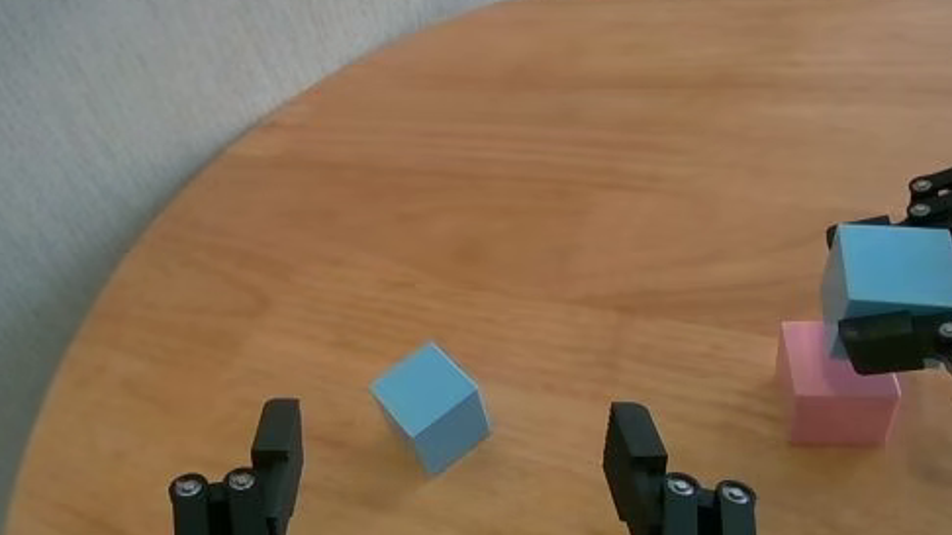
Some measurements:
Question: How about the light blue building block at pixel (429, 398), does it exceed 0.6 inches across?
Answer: yes

